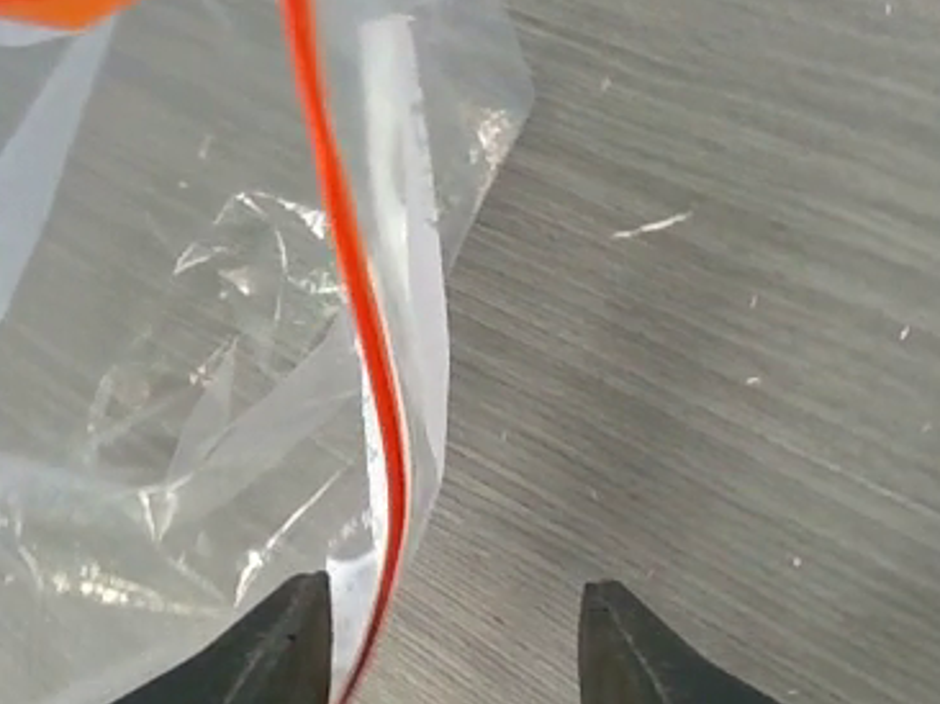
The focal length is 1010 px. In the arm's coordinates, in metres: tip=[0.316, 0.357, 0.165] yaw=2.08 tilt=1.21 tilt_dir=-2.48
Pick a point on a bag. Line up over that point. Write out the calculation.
Bag: at (147, 237)
Going straight down, the gripper lands at: (660, 694)
Offset right in the image ≈ -0.190 m
Offset up in the image ≈ 0.184 m
Image right, in the arm's axes = (cos(yaw), sin(yaw)) = (cos(2.08), sin(2.08)) = (-0.487, 0.873)
Image up, in the arm's axes = (-sin(yaw), cos(yaw)) = (-0.873, -0.487)
Move = offset right · image right + offset up · image up = -0.190 · (-0.487, 0.873) + 0.184 · (-0.873, -0.487) = (-0.068, -0.255) m
Goal = tip + move = (0.316, 0.357) + (-0.068, -0.255) = (0.248, 0.102) m
Length of the move = √((-0.068)² + (-0.255)²) = 0.264 m
Lined up before the move (within 0.02 m)? 0.264 ≥ 0.02, so no
